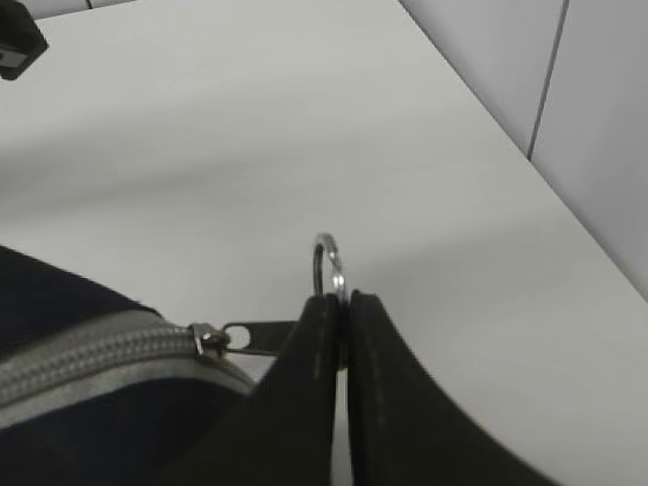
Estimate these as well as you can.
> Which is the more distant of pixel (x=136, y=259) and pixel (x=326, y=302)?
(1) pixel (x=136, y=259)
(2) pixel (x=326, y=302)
1
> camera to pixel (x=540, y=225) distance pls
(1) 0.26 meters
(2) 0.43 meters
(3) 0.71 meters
2
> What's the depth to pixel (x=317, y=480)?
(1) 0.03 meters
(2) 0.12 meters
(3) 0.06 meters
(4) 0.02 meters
3
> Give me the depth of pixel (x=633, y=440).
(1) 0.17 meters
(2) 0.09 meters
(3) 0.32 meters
3
